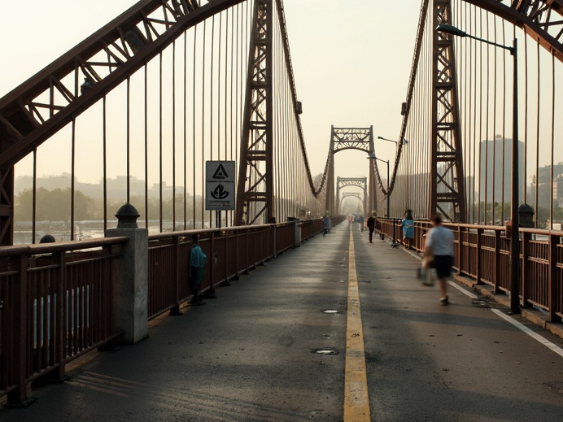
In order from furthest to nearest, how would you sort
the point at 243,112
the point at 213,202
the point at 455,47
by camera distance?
the point at 455,47
the point at 243,112
the point at 213,202

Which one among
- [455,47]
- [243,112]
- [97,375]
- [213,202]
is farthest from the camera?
[455,47]

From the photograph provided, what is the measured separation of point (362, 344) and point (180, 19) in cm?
1697

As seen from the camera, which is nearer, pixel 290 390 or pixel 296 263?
pixel 290 390

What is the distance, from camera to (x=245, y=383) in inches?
295

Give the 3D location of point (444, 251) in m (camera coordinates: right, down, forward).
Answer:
(2.89, 0.72, 14.74)

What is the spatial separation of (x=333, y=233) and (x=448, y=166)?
39.2 m

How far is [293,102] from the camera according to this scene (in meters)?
64.3

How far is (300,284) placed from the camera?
59.8 feet

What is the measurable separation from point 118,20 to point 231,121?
54.4ft

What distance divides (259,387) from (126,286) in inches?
118

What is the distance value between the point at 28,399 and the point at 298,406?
85.3 inches

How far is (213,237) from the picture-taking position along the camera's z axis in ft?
52.6

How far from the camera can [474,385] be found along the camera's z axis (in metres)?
7.32

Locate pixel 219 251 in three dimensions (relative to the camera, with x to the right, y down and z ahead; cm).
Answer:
(-122, 80, 1694)

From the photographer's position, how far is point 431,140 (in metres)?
40.4

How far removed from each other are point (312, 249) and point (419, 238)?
24.3 ft

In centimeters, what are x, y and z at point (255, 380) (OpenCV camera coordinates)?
(-22, 150, 761)

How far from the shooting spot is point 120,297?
9.84 m

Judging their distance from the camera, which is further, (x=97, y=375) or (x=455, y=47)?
(x=455, y=47)

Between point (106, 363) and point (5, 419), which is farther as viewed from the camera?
point (106, 363)

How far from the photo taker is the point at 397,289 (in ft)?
56.6

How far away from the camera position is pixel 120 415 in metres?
6.38
